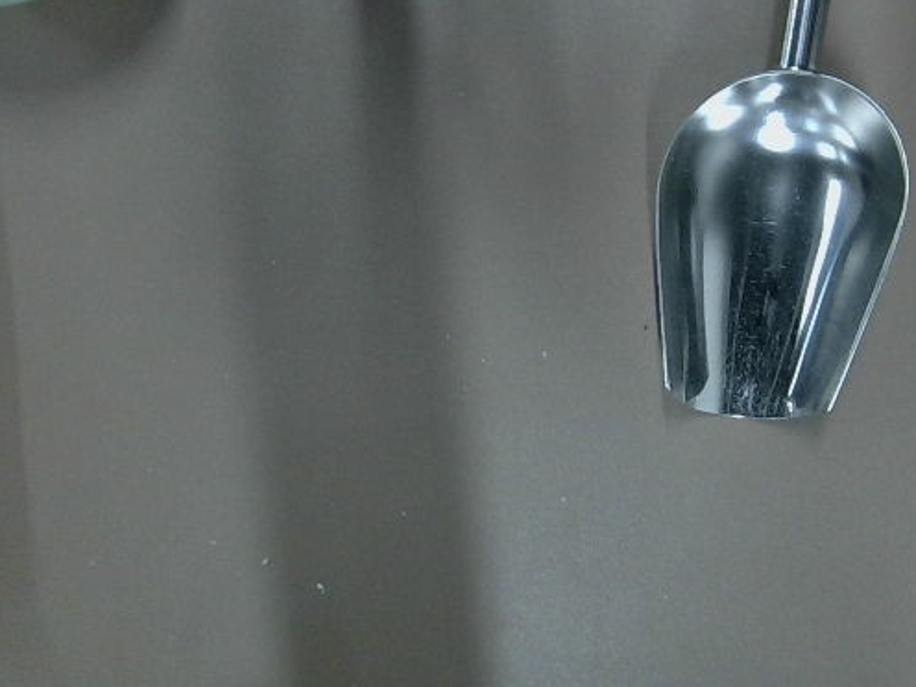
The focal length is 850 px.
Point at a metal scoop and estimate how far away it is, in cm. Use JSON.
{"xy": [782, 244], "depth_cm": 34.2}
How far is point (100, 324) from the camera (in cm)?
37.4
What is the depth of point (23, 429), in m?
0.374
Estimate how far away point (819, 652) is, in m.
0.370
